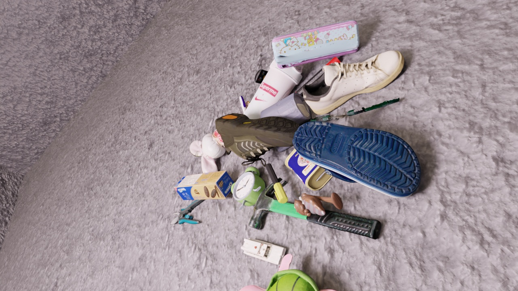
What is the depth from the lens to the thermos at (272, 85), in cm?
103.9
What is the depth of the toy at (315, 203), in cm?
73.7
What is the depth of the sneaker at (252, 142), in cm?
91.1
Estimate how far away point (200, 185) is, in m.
1.041
